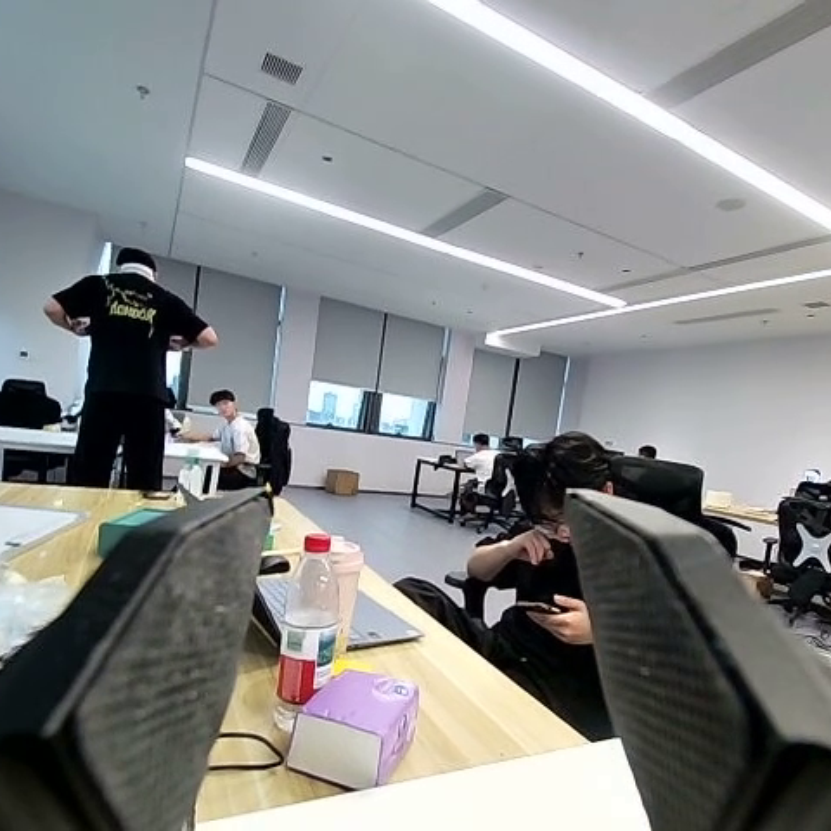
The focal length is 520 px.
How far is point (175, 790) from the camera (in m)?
0.067
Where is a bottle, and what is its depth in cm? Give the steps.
Pixel: (310, 622)
Opposite edges: (281, 629), (334, 636)
Span in pixels = √((334 − 281)² + (636 − 629)²) = 53 px
Real span ≈ 5.6 cm
Depth = focal length × real span / span in pixels = 520 × 5.6 / 53 = 54.9 cm
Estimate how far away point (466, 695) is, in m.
0.636
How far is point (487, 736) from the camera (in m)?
0.568
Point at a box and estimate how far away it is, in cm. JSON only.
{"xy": [357, 727], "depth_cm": 46.9}
